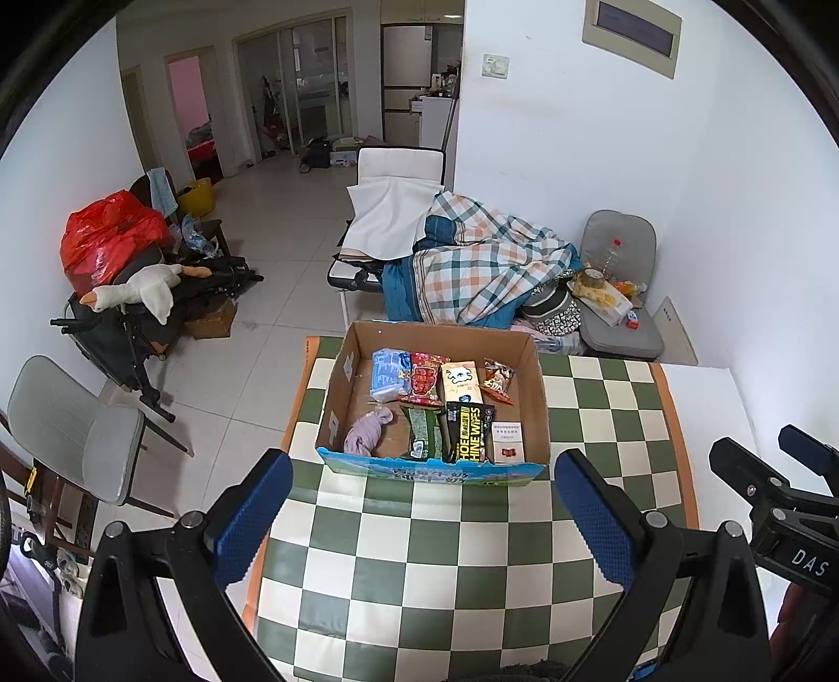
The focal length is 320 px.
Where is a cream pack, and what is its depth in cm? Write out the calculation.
Position in the image: (462, 382)
Opposite edges: (442, 385), (479, 382)
Size in pixels = sqrt((479 - 442)^2 + (385 - 382)^2) = 37 px
True size: about 6.3 cm
Distance from the camera = focal length * true size / size in pixels = 320 * 6.3 / 37 = 54.5 cm
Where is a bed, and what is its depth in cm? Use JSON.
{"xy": [483, 263], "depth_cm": 108.5}
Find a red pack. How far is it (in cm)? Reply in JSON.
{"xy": [426, 379], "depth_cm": 57.7}
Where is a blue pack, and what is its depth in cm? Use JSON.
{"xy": [389, 373], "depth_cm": 56.1}
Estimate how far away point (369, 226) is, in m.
1.27
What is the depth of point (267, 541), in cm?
42.0
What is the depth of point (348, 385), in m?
0.56
